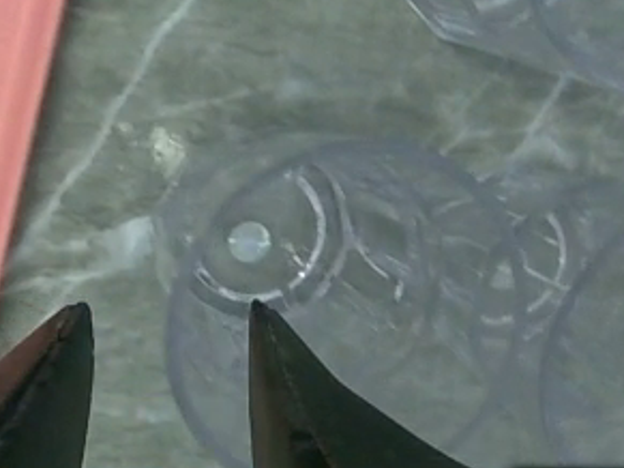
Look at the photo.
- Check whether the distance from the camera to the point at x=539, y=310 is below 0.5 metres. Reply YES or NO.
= YES
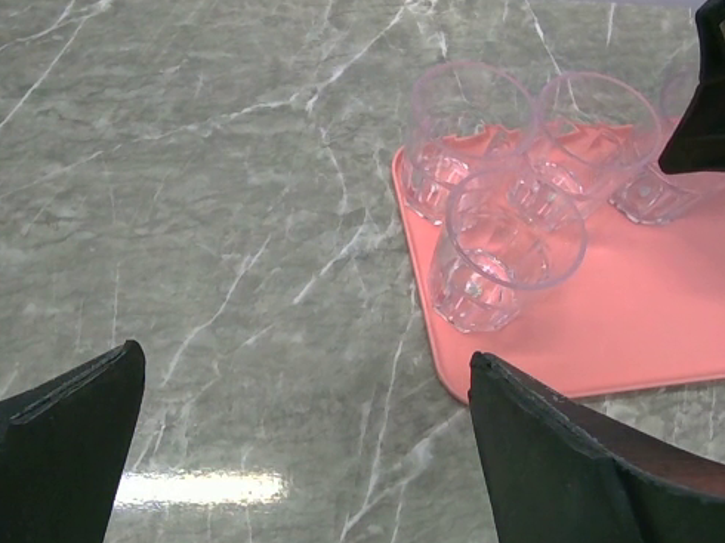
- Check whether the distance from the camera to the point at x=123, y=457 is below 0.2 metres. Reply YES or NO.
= YES
